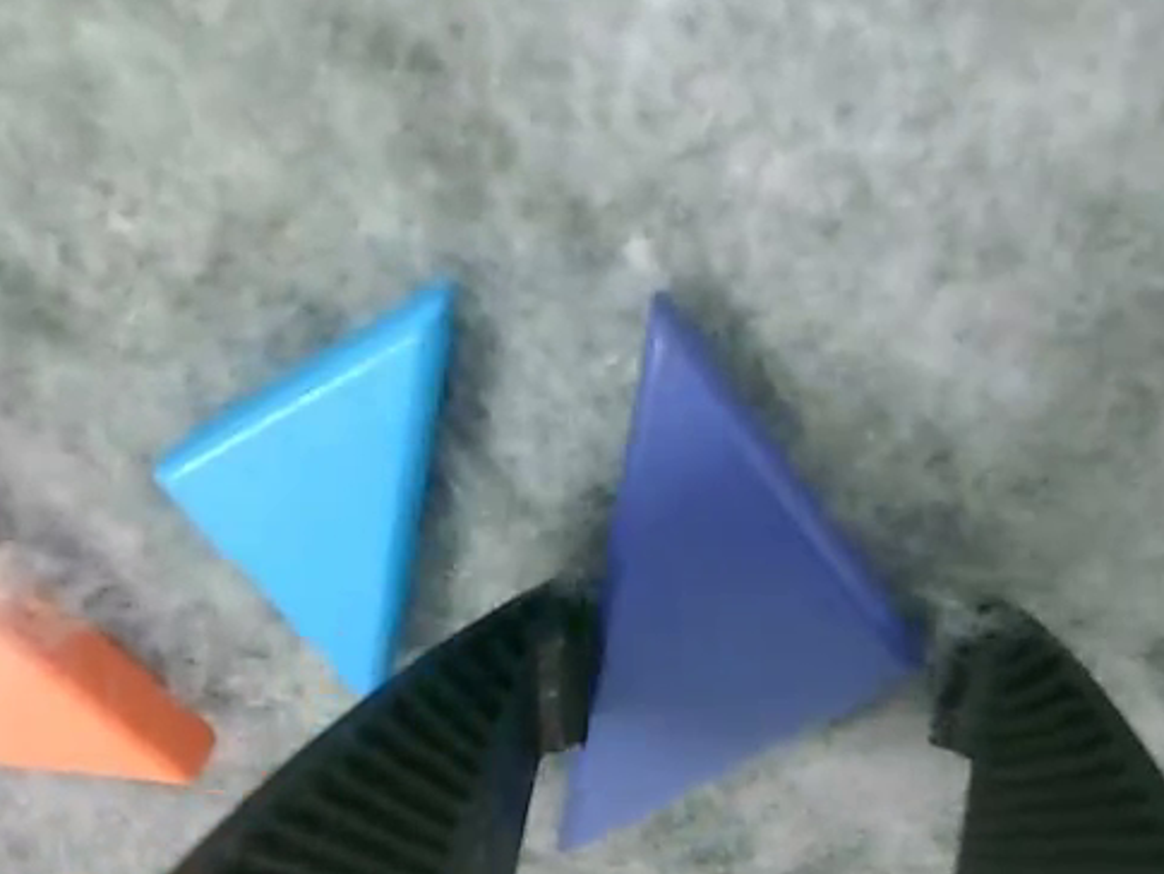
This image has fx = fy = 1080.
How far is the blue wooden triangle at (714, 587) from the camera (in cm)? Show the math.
Physical size ≈ 3.1 cm
Endpoints: (609, 570), (898, 619)
Size in the image = √((898 - 609)² + (619 - 570)²) = 293 px
Distance from the camera = focal length · physical size / size in the image = 1080 · 3.1 / 293 = 11.4 cm
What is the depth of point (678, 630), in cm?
11.3
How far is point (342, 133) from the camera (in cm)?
9.5
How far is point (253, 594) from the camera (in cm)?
11.9
